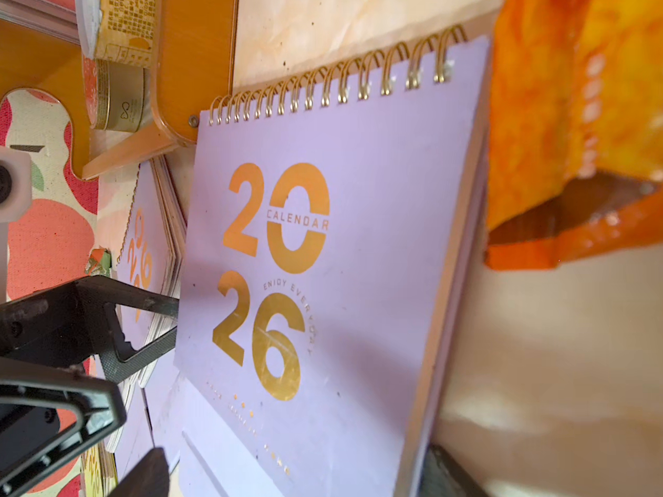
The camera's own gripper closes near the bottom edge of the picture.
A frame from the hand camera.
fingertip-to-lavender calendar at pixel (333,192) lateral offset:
right 1.2cm
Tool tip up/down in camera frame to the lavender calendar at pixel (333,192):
up
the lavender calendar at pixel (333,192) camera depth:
11.2cm
